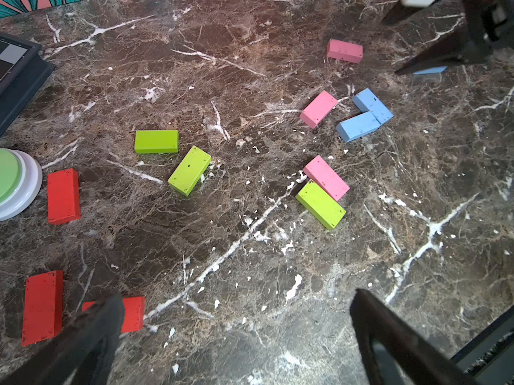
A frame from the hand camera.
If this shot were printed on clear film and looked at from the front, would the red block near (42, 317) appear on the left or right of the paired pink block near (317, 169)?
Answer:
left
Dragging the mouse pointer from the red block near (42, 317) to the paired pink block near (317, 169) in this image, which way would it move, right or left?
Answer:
right
